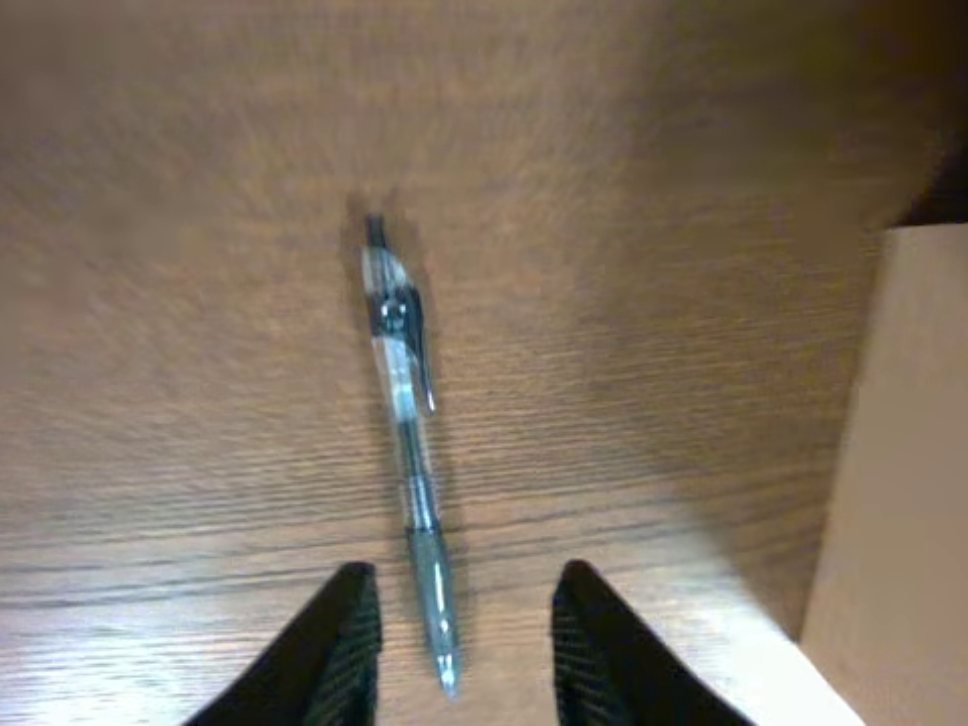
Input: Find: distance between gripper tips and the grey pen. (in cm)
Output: Roughly 9.6 centimeters.
